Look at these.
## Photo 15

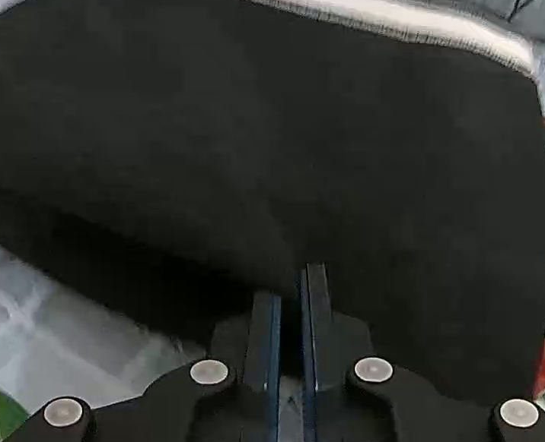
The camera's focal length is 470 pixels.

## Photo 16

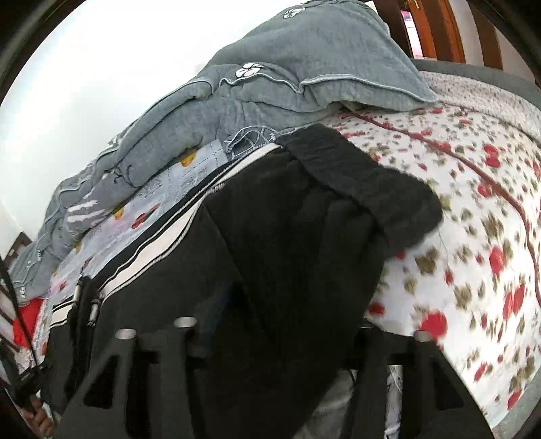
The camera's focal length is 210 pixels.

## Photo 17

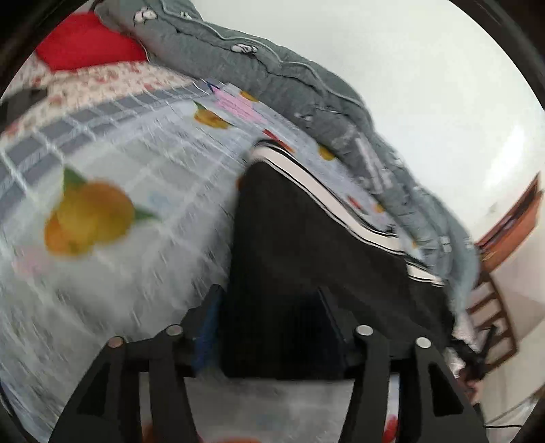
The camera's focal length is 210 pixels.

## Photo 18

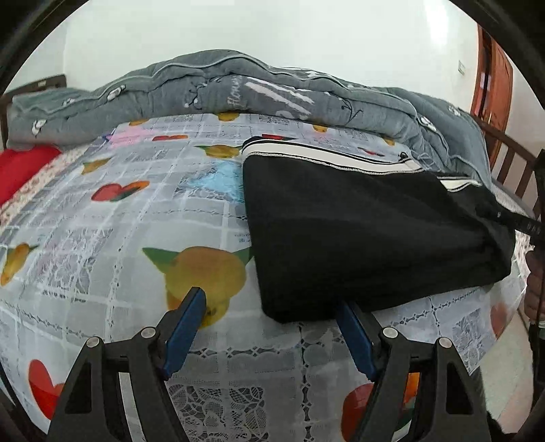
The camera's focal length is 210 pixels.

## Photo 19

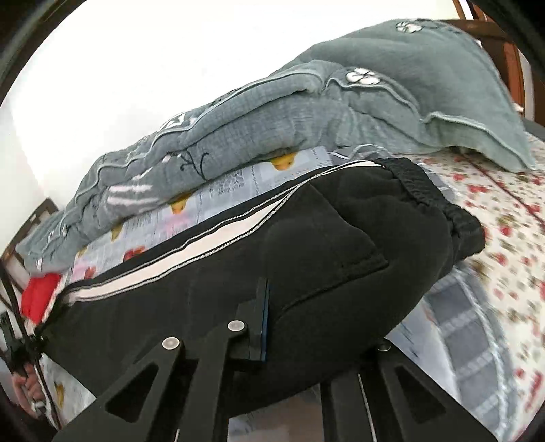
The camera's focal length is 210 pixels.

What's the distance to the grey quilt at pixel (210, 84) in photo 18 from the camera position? 0.435m from the camera.
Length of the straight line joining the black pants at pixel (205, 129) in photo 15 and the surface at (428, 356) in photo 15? About 0.112m apart.
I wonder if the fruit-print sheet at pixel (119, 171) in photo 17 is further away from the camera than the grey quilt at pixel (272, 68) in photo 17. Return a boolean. false
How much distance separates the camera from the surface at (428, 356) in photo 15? 0.134m from the camera.
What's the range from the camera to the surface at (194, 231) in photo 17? Close to 0.133m.
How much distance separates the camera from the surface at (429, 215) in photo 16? Estimated at 0.096m.
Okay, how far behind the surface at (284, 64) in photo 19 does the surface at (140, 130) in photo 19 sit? 0.100m.
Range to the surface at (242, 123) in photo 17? 0.330m.
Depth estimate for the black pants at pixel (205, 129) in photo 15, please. It's roughly 0.173m from the lens.
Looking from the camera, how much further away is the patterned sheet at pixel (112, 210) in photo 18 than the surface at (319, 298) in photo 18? 0.066m, approximately.
